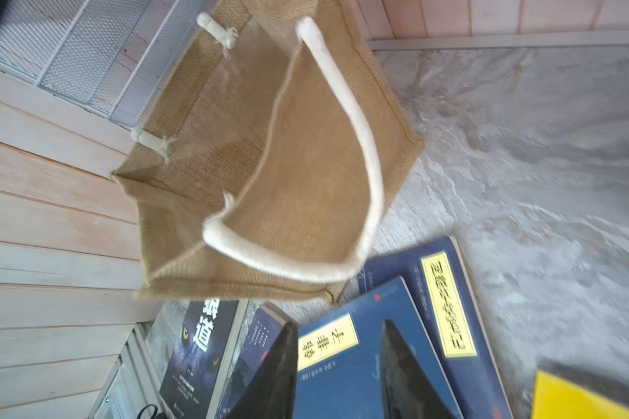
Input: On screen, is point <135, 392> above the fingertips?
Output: No.
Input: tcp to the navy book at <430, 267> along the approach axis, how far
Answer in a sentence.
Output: For the fingertips to be even with the navy book at <430, 267>, the arm must advance 156 mm.
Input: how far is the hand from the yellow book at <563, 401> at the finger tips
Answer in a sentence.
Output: The Euclidean distance from the gripper fingertips to the yellow book at <563, 401> is 235 mm.
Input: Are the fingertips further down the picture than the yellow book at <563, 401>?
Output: No.
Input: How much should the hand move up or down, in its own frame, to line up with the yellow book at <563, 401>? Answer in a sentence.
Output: The up/down offset of the yellow book at <563, 401> from the tool axis, in the gripper frame, is 143 mm down.
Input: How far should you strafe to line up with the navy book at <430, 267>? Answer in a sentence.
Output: Lining my fingers up with the navy book at <430, 267> takes a sideways move of 99 mm right.
